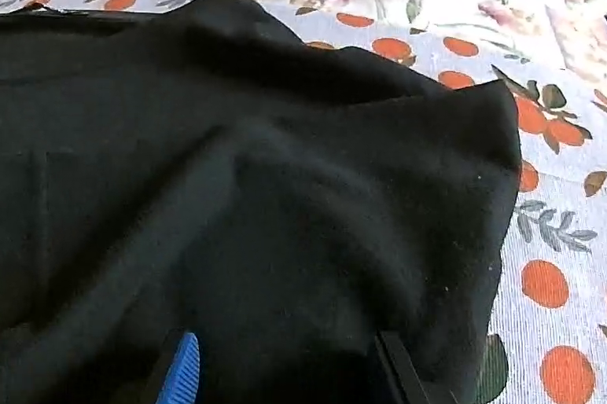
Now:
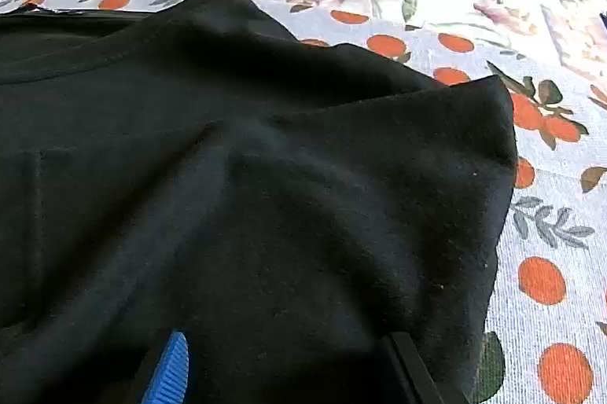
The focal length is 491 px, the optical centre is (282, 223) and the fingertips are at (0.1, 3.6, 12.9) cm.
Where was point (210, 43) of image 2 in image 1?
[215, 44]
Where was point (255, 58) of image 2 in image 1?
[261, 60]
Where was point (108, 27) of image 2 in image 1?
[113, 28]
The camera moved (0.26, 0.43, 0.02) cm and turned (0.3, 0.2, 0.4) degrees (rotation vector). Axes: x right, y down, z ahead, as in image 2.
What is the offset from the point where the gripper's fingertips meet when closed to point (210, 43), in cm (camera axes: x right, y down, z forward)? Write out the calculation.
Same point in image 1: (215, 44)
Lens distortion: small
With the camera's turn undone = (215, 44) rotated by (-0.3, -0.2, -0.4) degrees = (212, 47)
Shift in y = 47 - 43 = 4 px, too small to triangulate
Depth by eye ≈ 19.5 cm
Right of the camera ≈ -3.0 cm
Down from the camera ≈ -7.6 cm
From the fingertips = (right, down, depth) - fingertips = (-3.0, -7.6, 19.5) - (0.1, 3.6, 12.9) = (-3.1, -11.2, 6.6) cm
Would closing now pinch that exact spot? no
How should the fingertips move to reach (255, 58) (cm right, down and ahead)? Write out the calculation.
Same point in image 1: (261, 60)
Lens distortion: too large to triangulate
Depth by eye ≈ 19.0 cm
Right of the camera ≈ -1.1 cm
Down from the camera ≈ -6.6 cm
From the fingertips = (right, down, depth) - fingertips = (-1.1, -6.6, 19.0) - (0.1, 3.6, 12.9) = (-1.2, -10.2, 6.1) cm
Would closing now pinch that exact spot? no
